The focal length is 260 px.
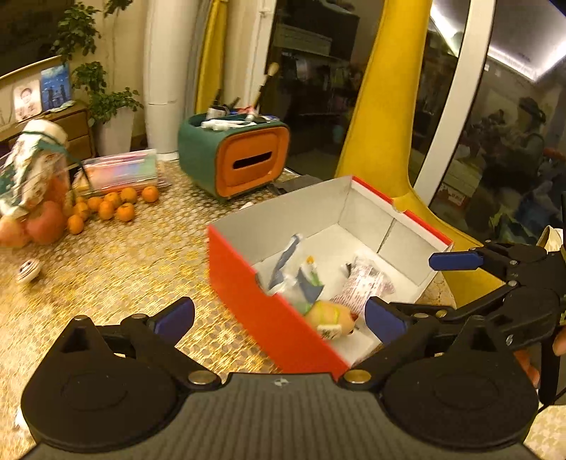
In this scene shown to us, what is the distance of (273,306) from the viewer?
0.776 feet

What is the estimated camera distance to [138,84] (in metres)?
1.342

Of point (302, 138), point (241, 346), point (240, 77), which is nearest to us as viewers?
point (241, 346)

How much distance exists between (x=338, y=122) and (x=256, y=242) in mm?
2262

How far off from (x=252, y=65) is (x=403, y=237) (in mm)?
1403

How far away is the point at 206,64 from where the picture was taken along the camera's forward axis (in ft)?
3.987

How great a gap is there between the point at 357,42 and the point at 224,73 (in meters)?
1.366

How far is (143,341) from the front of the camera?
7.3 centimetres

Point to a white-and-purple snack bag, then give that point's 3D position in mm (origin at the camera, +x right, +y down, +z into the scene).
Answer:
(368,283), at (113, 61, 325)

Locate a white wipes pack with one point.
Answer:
(294,276)

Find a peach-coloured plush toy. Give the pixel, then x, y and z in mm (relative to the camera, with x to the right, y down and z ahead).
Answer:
[331,318], at (58, 94, 287)

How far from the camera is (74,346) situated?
0.066m

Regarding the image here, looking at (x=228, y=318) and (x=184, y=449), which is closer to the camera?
(x=184, y=449)

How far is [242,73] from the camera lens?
1.355 metres

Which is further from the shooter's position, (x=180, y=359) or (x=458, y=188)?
(x=458, y=188)

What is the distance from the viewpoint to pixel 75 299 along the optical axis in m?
0.287

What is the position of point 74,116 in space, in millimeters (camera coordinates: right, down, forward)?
(-1125, -654, 1008)

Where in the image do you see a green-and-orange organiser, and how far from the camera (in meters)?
(241, 156), 0.458 meters

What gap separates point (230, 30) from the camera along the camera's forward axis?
3.841ft

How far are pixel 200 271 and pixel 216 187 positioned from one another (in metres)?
0.158

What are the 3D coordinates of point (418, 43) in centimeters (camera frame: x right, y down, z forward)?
(30.0, -41.6, 40.1)
